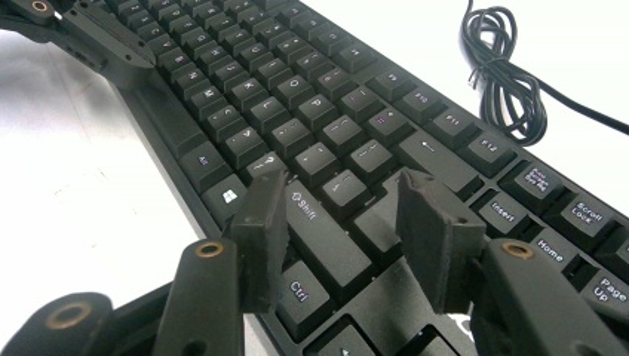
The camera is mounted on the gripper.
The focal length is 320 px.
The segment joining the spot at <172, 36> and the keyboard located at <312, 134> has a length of 125 mm.
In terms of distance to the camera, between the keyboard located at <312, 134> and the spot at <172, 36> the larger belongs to the spot at <172, 36>.
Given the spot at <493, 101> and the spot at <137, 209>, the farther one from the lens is the spot at <493, 101>.
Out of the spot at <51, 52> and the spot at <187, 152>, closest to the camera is the spot at <187, 152>.
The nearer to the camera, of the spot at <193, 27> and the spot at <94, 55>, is the spot at <94, 55>.
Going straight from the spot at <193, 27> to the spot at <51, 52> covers 114 mm.
